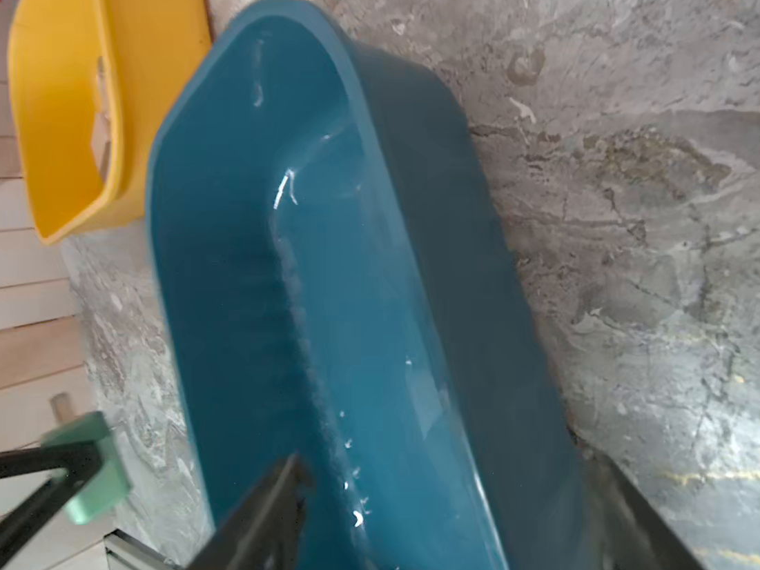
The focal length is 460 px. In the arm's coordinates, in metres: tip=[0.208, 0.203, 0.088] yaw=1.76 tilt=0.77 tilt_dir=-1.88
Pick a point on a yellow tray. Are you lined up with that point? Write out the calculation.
Yellow tray: pixel (110, 27)
Going straight down, the gripper lands at: (603, 362)
Error right in the image ≈ -0.238 m
Error up in the image ≈ 0.125 m
Image right, in the arm's axes = (cos(yaw), sin(yaw)) = (cos(1.76), sin(1.76)) = (-0.188, 0.982)
Image up, in the arm's axes = (-sin(yaw), cos(yaw)) = (-0.982, -0.188)
Move = error right × image right + error up × image up = -0.238 × (-0.188, 0.982) + 0.125 × (-0.982, -0.188) = (-0.078, -0.257) m
New position = tip + move = (0.208, 0.203) + (-0.078, -0.257) = (0.130, -0.054) m
Length of the move = √((-0.078)² + (-0.257)²) = 0.269 m
Lined up (within 0.02 m)? 0.269 ≥ 0.02, so no
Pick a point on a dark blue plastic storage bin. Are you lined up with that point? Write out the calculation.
Dark blue plastic storage bin: pixel (358, 352)
Going straight down, the gripper lands at: (603, 362)
Error right in the image ≈ -0.120 m
Error up in the image ≈ -0.026 m (measured in the arm's xy plane; from this camera angle, the point appears above the landing spot)
Image right, in the arm's axes = (cos(yaw), sin(yaw)) = (cos(1.76), sin(1.76)) = (-0.188, 0.982)
Image up, in the arm's axes = (-sin(yaw), cos(yaw)) = (-0.982, -0.188)
Move = error right × image right + error up × image up = -0.120 × (-0.188, 0.982) + (-0.026) × (-0.982, -0.188) = (0.048, -0.113) m
New position = tip + move = (0.208, 0.203) + (0.048, -0.113) = (0.256, 0.090) m
Length of the move = √(0.048² + (-0.113)²) = 0.123 m
Lined up (within 0.02 m)? 0.123 ≥ 0.02, so no
